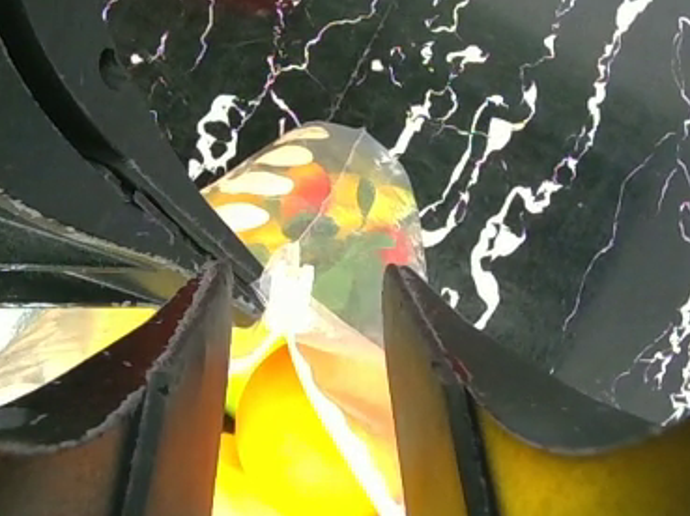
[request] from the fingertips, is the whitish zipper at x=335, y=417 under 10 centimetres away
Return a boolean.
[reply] True
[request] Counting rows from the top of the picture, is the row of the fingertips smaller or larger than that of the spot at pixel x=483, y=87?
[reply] Larger
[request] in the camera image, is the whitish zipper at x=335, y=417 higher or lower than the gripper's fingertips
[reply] Lower
